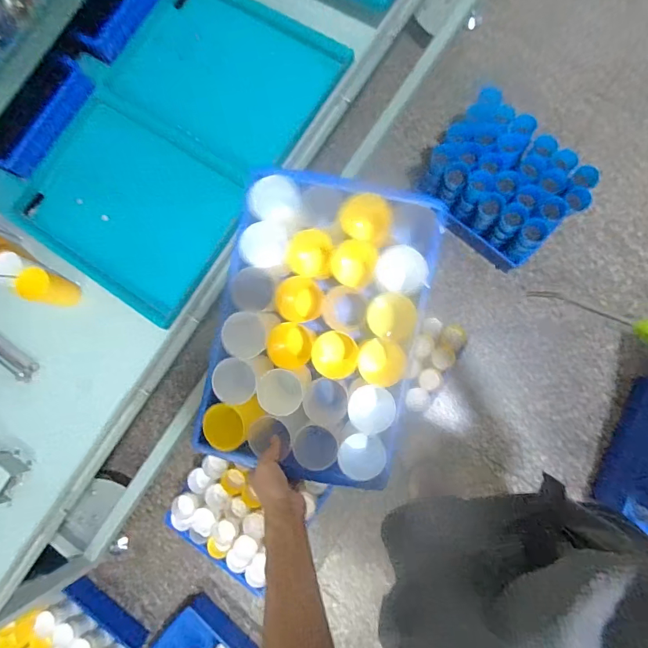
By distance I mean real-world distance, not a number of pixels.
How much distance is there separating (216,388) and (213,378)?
0.57 inches

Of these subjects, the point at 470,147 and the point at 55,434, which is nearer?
the point at 55,434

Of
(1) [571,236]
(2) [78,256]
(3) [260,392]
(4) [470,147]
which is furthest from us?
(1) [571,236]

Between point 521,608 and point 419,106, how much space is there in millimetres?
1330

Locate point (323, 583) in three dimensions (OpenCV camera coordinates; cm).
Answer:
(-0.1, 74.6, 119.9)

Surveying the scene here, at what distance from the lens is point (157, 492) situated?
125.6cm

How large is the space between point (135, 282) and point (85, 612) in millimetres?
1012

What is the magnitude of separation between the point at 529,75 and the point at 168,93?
1159 millimetres

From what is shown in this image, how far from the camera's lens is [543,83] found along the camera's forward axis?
1.334 meters

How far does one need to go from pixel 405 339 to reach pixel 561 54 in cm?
131.4

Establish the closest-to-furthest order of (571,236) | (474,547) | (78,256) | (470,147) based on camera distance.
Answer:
(474,547)
(78,256)
(470,147)
(571,236)

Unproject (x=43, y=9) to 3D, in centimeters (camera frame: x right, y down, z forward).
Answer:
(-40.1, -45.0, 59.8)

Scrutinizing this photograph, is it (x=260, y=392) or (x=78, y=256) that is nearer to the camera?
(x=260, y=392)

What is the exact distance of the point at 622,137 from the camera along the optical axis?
4.179ft

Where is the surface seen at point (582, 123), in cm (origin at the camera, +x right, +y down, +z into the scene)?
(81.2, -63.1, 131.3)

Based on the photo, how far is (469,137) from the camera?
1075 millimetres

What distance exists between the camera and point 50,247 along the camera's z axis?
0.777 meters

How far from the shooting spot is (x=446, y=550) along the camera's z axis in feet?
2.141

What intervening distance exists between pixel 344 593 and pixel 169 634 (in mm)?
501

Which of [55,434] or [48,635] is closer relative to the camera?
[55,434]

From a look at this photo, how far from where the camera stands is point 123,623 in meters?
1.213

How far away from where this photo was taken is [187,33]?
32.09 inches

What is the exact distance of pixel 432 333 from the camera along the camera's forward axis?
3.605 ft
